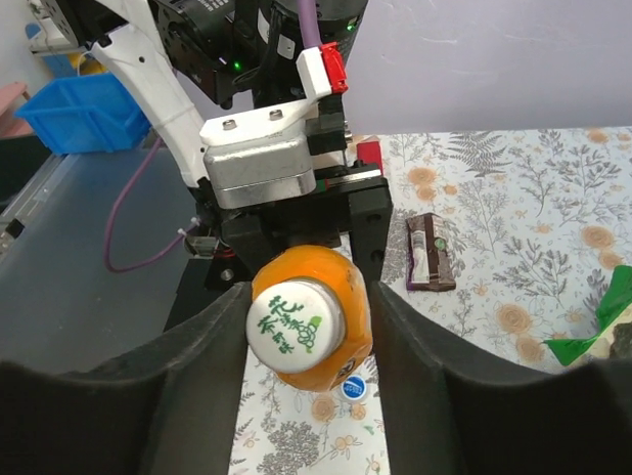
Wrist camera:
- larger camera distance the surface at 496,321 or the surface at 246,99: The surface at 246,99
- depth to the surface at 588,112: 72 cm
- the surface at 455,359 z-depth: 8 cm
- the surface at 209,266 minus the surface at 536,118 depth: -12 cm
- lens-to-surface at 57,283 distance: 66 cm
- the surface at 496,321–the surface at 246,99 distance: 61 cm
